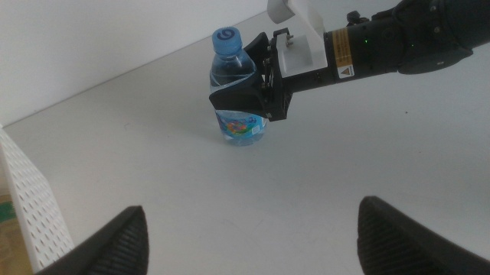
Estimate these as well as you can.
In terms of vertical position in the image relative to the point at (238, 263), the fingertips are further up.
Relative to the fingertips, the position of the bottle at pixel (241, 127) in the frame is higher.
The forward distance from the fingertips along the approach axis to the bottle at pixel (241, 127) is 12 in.
